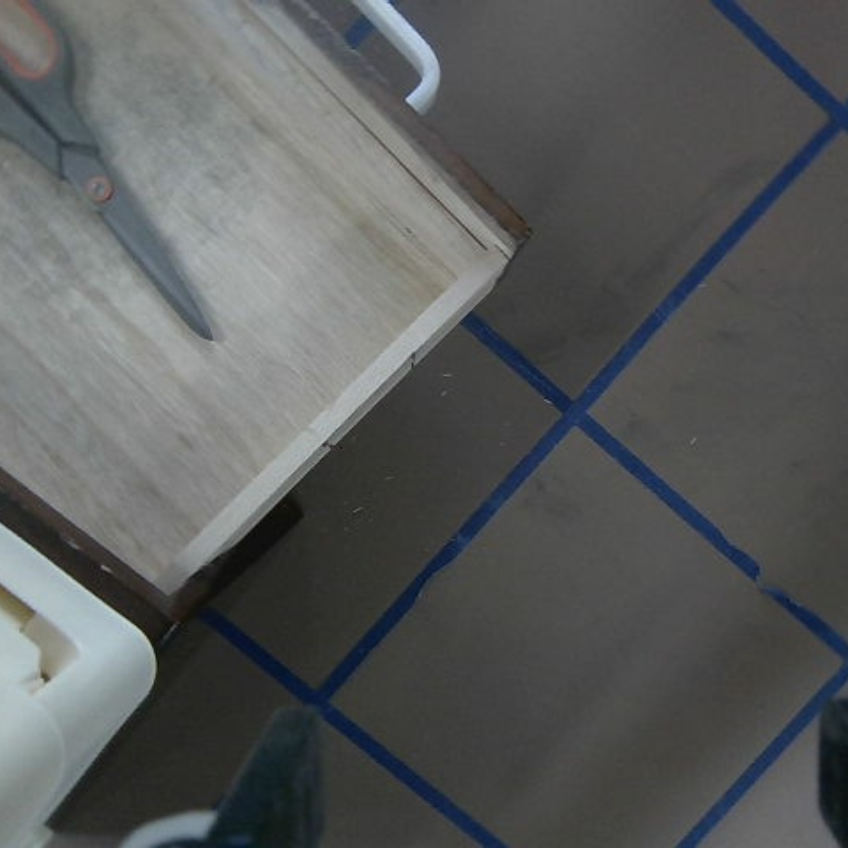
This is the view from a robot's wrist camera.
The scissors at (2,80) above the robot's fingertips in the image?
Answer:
yes
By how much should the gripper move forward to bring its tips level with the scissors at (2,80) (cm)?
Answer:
21.6
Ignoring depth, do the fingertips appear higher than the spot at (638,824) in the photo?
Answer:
yes
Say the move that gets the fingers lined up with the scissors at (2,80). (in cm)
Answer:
23.4 left, 18.8 up
